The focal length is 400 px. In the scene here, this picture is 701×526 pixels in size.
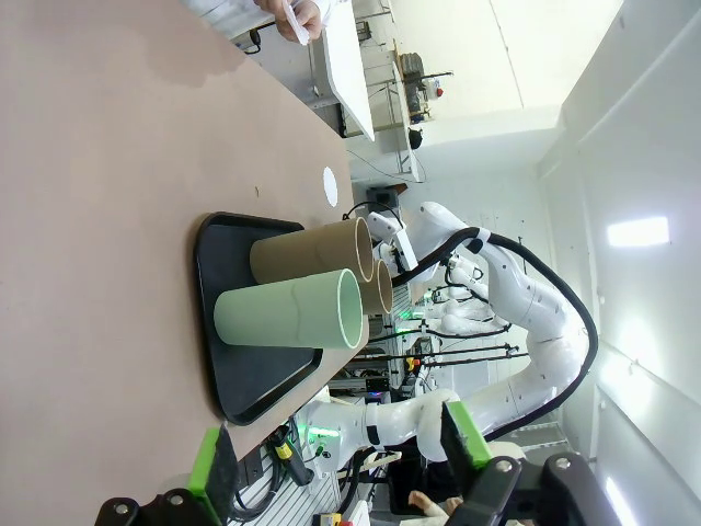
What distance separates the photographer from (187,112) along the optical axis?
42.5 centimetres

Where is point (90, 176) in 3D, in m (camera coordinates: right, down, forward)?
(-0.210, -0.078, 0.279)

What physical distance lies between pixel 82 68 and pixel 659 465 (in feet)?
11.727

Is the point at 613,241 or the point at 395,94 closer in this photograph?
the point at 613,241

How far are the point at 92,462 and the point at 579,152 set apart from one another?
440.8cm

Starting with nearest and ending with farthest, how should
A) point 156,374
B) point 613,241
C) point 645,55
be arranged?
point 156,374 → point 645,55 → point 613,241

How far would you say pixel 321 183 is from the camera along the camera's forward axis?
935 mm

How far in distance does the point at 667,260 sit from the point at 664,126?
0.931 m

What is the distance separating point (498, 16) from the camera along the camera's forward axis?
382.2cm

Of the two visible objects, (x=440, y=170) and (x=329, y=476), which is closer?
(x=329, y=476)

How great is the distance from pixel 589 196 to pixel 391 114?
95.26 inches

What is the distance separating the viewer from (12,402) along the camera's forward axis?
187mm

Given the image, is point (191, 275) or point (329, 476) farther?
point (329, 476)

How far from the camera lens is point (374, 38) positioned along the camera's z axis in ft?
14.572

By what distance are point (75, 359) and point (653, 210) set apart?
10.584 ft

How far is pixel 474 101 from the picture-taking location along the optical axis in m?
4.235

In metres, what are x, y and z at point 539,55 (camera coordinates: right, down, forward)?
(2.296, -2.515, 3.771)

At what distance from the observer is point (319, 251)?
48.7 centimetres

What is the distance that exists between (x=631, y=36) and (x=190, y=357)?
134.97 inches

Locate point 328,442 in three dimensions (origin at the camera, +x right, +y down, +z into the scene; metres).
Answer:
(-0.037, 0.437, 0.952)

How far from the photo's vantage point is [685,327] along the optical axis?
74.90 inches

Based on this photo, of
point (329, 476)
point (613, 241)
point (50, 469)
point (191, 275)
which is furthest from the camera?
point (613, 241)

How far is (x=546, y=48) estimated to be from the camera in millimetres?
3709
